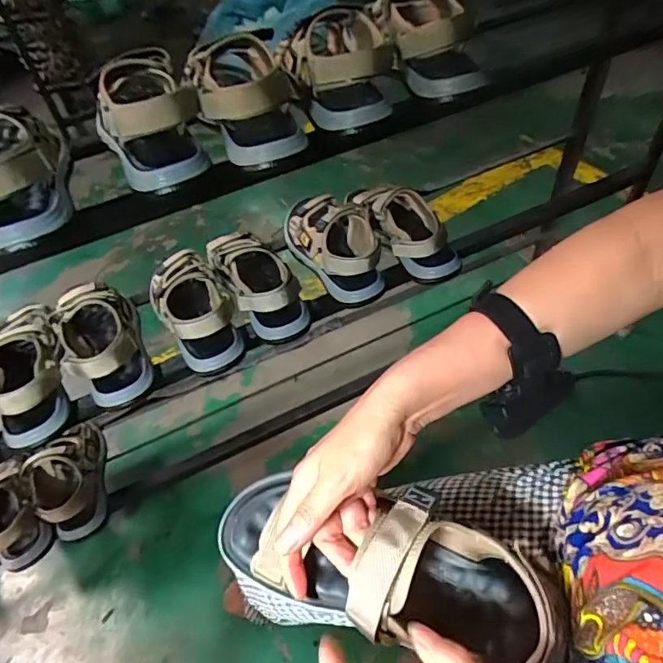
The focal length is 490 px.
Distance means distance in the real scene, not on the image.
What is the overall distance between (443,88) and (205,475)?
817mm

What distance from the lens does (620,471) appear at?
403mm

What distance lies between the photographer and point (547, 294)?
342 mm

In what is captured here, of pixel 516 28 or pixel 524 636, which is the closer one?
pixel 524 636

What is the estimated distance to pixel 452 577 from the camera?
391 mm

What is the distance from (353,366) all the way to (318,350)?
94 mm

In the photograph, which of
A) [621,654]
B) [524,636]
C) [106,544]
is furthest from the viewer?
[106,544]

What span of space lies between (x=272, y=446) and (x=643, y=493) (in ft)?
2.55

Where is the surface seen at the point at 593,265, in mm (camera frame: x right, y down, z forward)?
(178, -45, 336)

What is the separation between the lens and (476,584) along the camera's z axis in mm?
384

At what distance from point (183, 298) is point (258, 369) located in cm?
38.8

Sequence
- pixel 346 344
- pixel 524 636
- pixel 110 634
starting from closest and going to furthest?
pixel 524 636 → pixel 110 634 → pixel 346 344

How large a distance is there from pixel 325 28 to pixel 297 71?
124 mm

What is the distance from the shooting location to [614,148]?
176.0cm

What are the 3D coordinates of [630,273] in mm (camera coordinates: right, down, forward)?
(196, -38, 324)

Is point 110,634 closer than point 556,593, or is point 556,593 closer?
point 556,593

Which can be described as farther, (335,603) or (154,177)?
(154,177)

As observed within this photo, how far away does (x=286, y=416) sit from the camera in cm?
103.1

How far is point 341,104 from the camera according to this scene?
1.901ft

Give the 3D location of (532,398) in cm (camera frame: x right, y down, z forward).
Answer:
(15.5, 5.2, 38.2)

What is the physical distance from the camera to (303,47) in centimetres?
60.4

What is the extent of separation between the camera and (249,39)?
56.9 centimetres

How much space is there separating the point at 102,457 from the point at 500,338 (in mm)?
872
